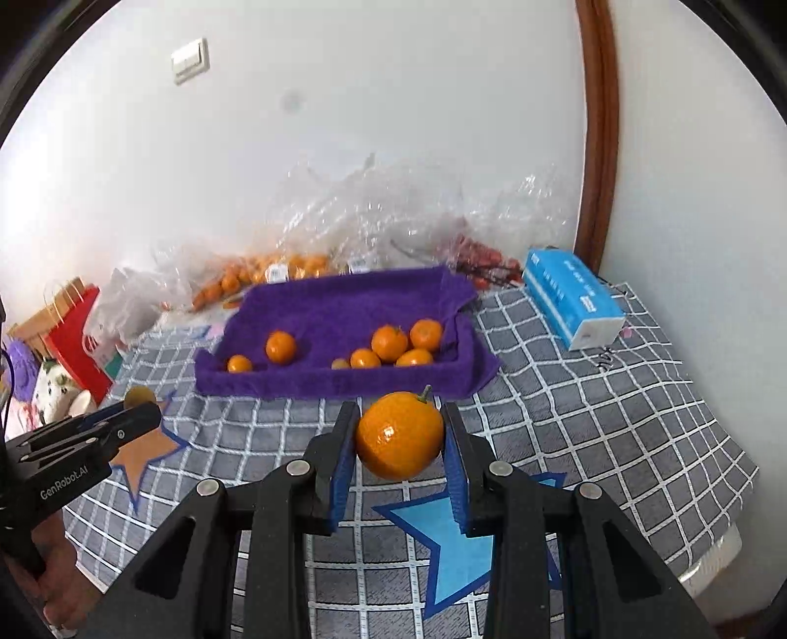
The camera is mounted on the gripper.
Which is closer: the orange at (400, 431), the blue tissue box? The orange
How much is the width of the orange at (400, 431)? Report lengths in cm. 3.0 cm
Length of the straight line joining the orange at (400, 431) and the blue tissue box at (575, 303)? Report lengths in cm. 32.6 cm
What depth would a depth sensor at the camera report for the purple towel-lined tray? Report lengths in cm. 44.7 cm
